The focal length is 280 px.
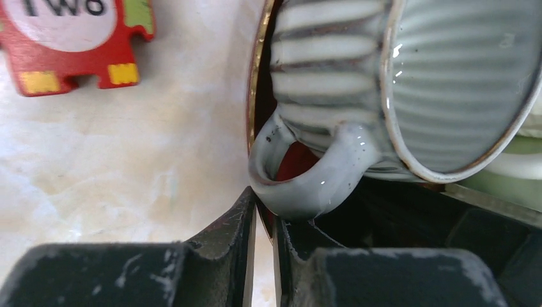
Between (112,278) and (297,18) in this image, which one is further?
(297,18)

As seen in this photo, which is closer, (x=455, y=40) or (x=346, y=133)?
(x=346, y=133)

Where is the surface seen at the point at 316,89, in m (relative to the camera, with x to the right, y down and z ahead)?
(0.016, -0.023, 0.097)

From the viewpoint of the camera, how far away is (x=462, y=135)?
0.411 ft

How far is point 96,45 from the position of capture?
9.3 cm

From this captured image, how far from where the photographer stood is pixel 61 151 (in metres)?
0.11

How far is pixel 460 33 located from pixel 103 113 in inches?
6.30

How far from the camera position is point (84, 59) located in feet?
0.30

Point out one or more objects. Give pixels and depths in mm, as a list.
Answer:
- red tray (257,83): 129 mm
- ribbed grey cup (332,83): 91 mm

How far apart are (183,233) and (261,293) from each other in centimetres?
7.4

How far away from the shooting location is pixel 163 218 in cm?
13.9

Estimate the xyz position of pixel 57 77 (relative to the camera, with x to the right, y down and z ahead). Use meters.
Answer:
(-0.071, -0.026, 0.091)

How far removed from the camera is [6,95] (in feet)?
0.33

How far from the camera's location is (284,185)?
104 millimetres

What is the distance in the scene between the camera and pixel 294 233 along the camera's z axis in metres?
0.09

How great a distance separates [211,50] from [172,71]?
0.067 feet

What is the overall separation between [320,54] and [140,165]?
9.3 centimetres

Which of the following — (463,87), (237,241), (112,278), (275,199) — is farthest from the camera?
(463,87)
